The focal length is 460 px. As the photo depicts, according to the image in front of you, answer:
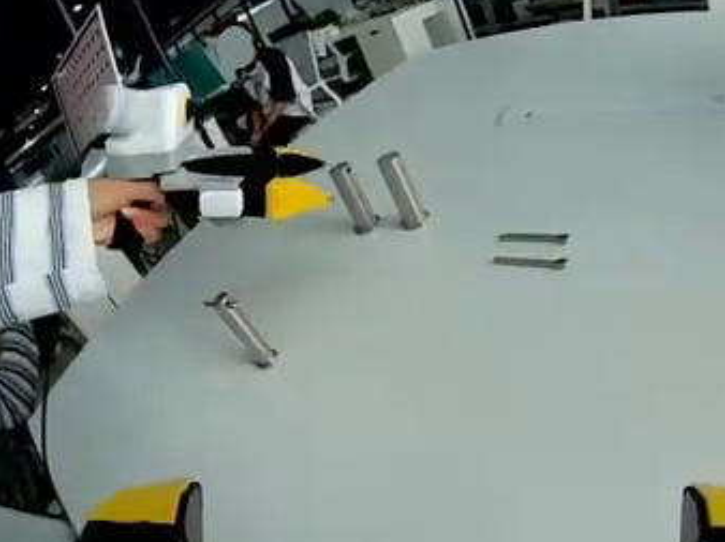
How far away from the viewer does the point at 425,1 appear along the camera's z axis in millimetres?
3471

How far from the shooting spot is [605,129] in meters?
0.386

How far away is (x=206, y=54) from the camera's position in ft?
5.558

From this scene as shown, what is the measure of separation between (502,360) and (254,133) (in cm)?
249.1

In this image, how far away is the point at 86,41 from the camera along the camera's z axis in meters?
0.636

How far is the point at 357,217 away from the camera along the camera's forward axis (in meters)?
0.412

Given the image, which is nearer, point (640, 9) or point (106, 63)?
point (106, 63)

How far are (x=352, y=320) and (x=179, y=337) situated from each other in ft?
0.688

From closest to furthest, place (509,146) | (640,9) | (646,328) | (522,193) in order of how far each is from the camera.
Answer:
1. (646,328)
2. (522,193)
3. (509,146)
4. (640,9)

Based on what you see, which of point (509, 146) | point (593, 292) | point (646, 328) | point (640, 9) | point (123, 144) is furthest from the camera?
point (640, 9)

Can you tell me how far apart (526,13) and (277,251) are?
4949 millimetres

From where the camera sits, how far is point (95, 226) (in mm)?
308

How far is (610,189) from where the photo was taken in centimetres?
30.6

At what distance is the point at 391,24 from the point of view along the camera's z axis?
317.8cm

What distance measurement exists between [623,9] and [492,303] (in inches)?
198.52

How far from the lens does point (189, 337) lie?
0.416 metres

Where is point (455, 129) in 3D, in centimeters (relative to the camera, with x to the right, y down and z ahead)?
(11.3, -17.7, 53.8)

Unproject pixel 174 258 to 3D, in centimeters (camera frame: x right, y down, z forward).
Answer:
(-27.6, -2.1, 62.7)

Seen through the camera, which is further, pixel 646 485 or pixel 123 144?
pixel 123 144

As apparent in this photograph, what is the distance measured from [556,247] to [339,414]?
177 millimetres

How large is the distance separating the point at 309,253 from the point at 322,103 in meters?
2.451

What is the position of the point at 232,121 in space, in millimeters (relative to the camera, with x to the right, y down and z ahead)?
(-773, -875, 2493)

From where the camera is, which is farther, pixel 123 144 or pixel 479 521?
pixel 123 144
